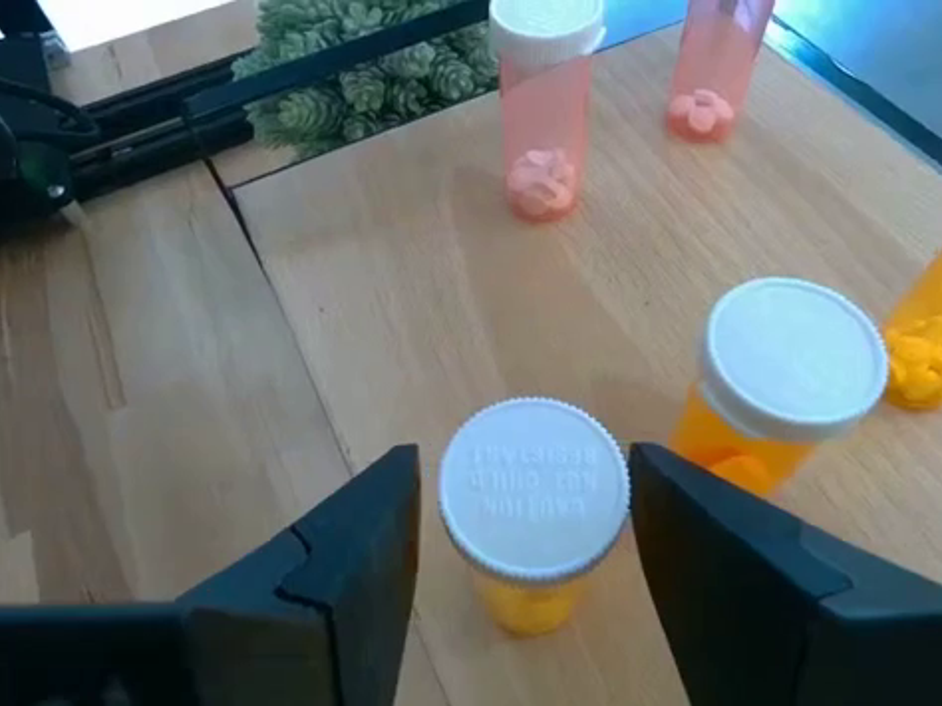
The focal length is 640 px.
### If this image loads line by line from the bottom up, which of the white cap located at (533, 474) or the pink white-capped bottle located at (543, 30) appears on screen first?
the white cap

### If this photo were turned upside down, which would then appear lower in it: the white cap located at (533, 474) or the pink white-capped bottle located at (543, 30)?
the pink white-capped bottle

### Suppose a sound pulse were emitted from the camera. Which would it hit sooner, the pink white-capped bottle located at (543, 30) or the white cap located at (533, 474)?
the white cap

